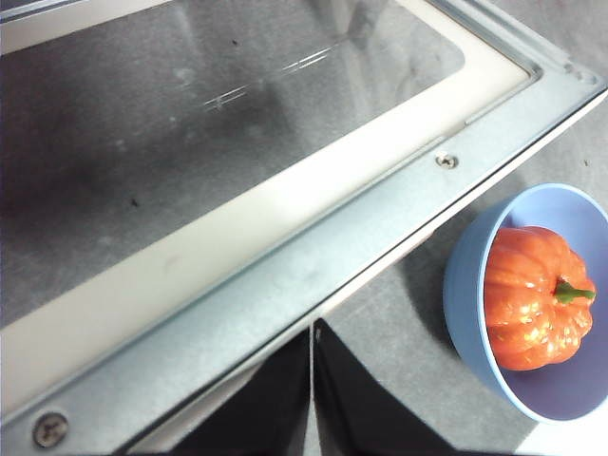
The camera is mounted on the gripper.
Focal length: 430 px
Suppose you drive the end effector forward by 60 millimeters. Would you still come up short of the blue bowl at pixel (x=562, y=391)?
yes

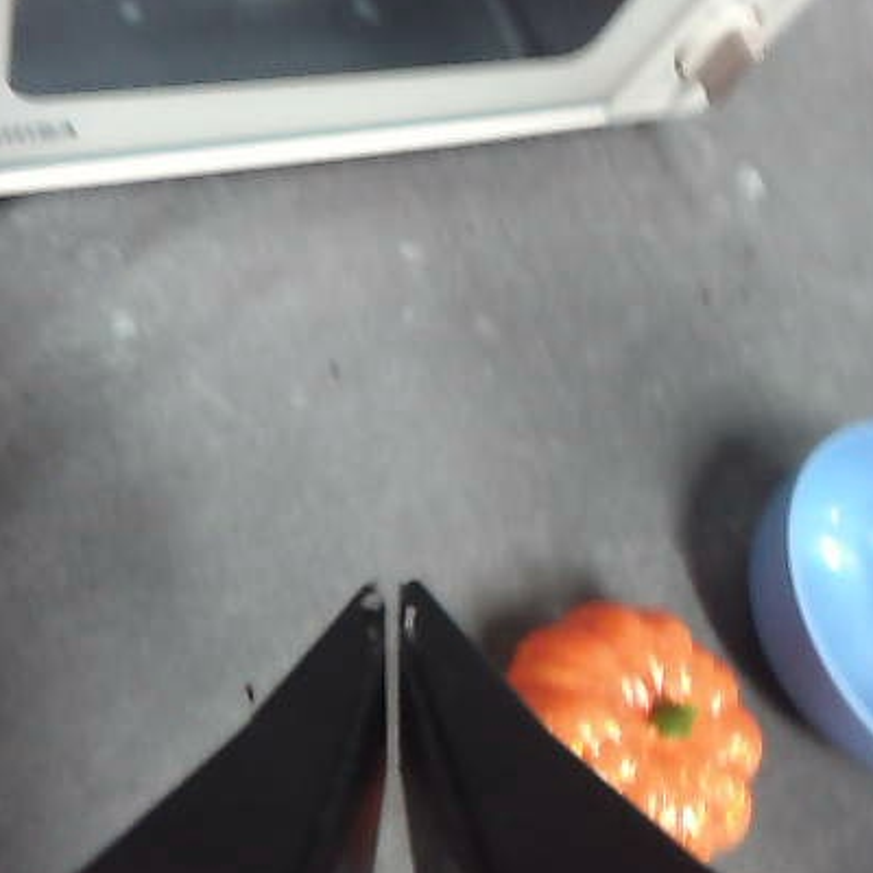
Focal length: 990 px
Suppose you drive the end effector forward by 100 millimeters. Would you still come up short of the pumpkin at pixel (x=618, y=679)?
yes

